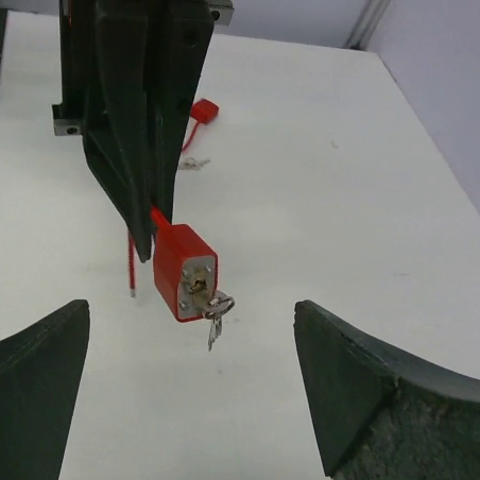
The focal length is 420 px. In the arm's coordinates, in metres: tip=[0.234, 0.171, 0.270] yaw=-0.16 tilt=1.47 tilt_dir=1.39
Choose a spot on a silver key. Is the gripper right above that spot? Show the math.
Silver key: pixel (222, 303)
Going straight down, the gripper lands at: (131, 445)
Gap right in the image ~ 0.015 m
Gap up in the image ~ 0.013 m
Image right, in the arm's axes = (cos(yaw), sin(yaw)) = (cos(-0.16), sin(-0.16)) = (0.987, -0.159)
Image up, in the arm's axes = (-sin(yaw), cos(yaw)) = (0.159, 0.987)
Move = gap right * image right + gap up * image up = 0.015 * (0.987, -0.159) + 0.013 * (0.159, 0.987) = (0.017, 0.010) m
Goal = tip + move = (0.234, 0.171) + (0.017, 0.010) = (0.251, 0.181) m
Length of the move = sqrt(0.017**2 + 0.010**2) = 0.01972 m
Lined up (within 0.02 m)? 0.01972 < 0.02, so yes
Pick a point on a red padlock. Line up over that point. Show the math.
Red padlock: pixel (184, 260)
Going straight down, the gripper lands at: (131, 445)
Gap right in the image ~ -0.003 m
Gap up in the image ~ 0.024 m
Image right, in the arm's axes = (cos(yaw), sin(yaw)) = (cos(-0.16), sin(-0.16)) = (0.987, -0.159)
Image up, in the arm's axes = (-sin(yaw), cos(yaw)) = (0.159, 0.987)
Move = gap right * image right + gap up * image up = -0.003 * (0.987, -0.159) + 0.024 * (0.159, 0.987) = (0.001, 0.024) m
Goal = tip + move = (0.234, 0.171) + (0.001, 0.024) = (0.235, 0.195) m
Length of the move = sqrt(0.001**2 + 0.024**2) = 0.024 m
Lined up before moving (within 0.02 m)? 0.024 >= 0.02, so no
